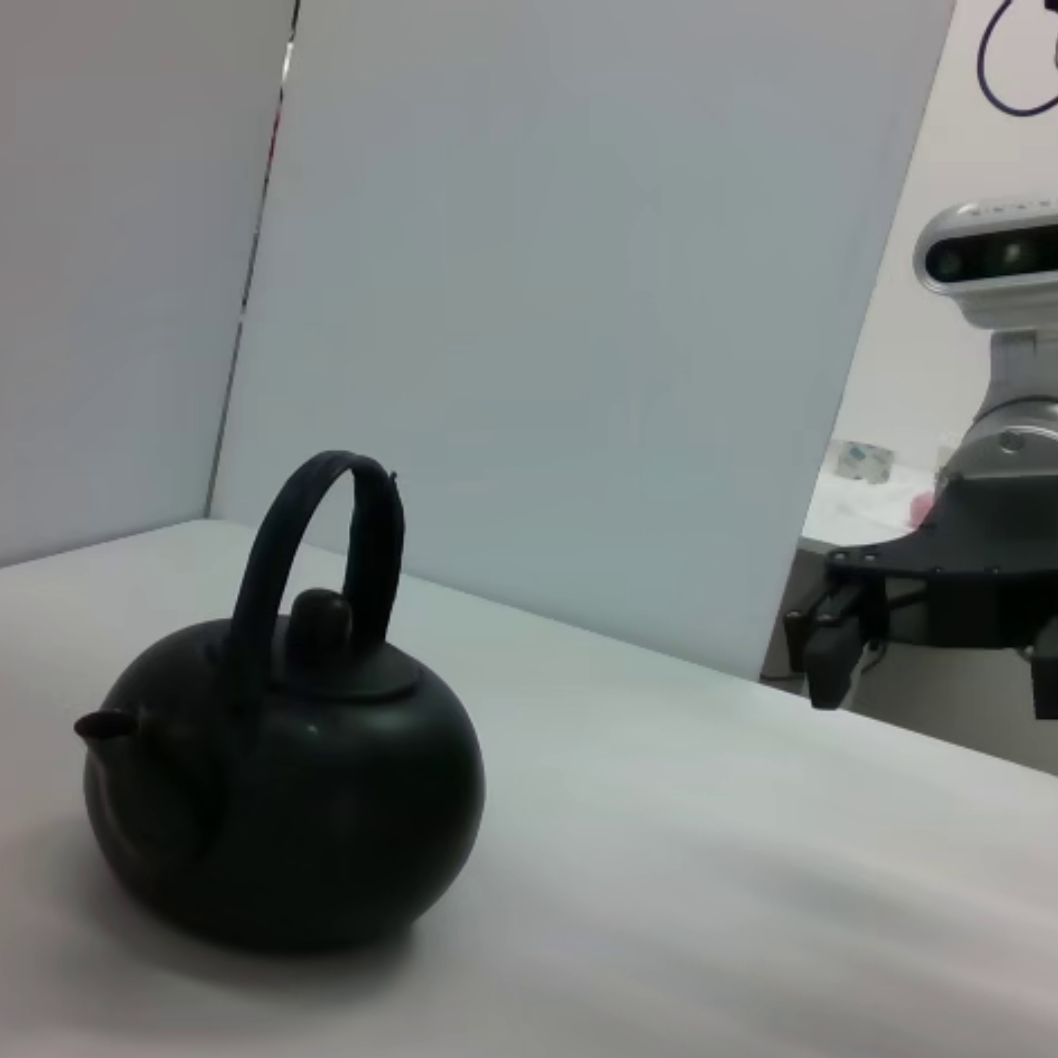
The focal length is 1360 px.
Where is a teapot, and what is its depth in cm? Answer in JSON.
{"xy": [292, 785], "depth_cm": 40.8}
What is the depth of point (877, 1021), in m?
0.477
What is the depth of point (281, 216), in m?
0.932
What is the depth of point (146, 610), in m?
0.746
